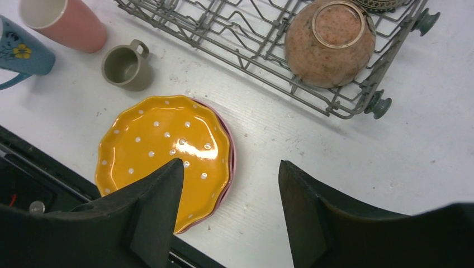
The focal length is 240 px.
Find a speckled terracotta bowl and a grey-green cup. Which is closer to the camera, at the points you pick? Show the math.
Speckled terracotta bowl: at (330, 39), depth ≈ 31.2 cm
Grey-green cup: at (126, 57), depth ≈ 40.1 cm
Comparison: 31.2 < 40.1
Closer: speckled terracotta bowl
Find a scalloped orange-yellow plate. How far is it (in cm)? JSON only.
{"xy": [168, 128], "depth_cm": 36.0}
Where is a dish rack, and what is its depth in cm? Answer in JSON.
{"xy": [239, 34], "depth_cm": 40.9}
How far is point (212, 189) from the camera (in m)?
0.33
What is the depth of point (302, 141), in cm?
37.3
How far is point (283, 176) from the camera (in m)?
0.14
